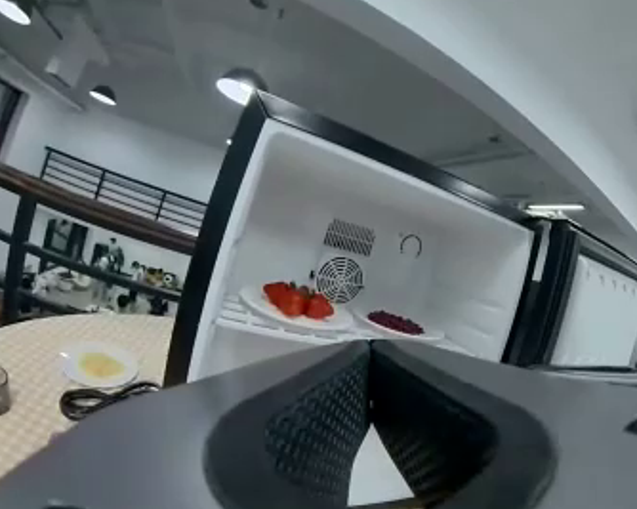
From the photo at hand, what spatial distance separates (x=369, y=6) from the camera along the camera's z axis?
2.736ft

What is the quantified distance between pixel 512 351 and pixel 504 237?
0.534 feet

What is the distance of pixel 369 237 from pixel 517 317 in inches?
10.07

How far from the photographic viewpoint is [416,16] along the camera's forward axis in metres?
0.884

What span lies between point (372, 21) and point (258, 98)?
107.5cm

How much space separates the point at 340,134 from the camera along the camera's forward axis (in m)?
0.239

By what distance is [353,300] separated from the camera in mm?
476

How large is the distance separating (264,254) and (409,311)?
0.907 ft

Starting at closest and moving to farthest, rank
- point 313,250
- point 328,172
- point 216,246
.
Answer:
1. point 216,246
2. point 328,172
3. point 313,250

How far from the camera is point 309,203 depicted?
16.87 inches

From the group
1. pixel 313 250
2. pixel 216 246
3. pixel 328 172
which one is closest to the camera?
pixel 216 246

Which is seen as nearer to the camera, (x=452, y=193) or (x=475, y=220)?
(x=452, y=193)

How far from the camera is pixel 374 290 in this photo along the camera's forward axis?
1.594ft

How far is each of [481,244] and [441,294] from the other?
0.120 m

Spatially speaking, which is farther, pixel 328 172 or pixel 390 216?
pixel 390 216

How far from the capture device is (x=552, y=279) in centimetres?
29.6

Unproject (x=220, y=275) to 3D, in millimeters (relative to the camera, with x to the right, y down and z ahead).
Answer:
(-83, 19, 247)

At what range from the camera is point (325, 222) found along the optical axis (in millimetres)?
442

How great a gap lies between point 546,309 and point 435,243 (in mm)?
236

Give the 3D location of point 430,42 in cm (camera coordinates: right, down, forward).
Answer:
(43.8, -87.0, 92.1)

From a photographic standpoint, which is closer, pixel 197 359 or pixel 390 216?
pixel 197 359

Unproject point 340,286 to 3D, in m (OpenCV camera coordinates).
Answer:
(0.034, 0.053, 0.466)

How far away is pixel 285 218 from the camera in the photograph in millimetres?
422
